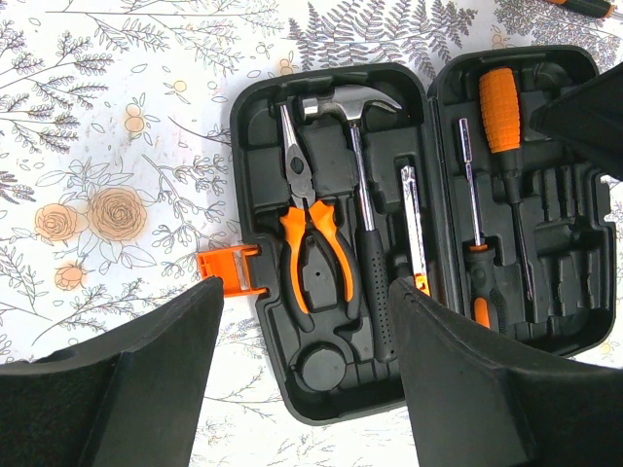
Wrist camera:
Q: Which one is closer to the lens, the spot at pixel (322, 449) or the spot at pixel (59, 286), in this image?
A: the spot at pixel (59, 286)
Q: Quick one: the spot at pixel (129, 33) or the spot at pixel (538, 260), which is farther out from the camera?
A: the spot at pixel (538, 260)
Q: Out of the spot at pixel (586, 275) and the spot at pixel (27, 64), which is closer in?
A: the spot at pixel (27, 64)
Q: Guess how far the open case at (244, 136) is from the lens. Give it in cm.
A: about 26.4 cm
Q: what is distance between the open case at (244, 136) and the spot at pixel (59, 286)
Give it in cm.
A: about 16.9 cm
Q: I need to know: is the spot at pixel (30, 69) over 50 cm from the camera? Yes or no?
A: no
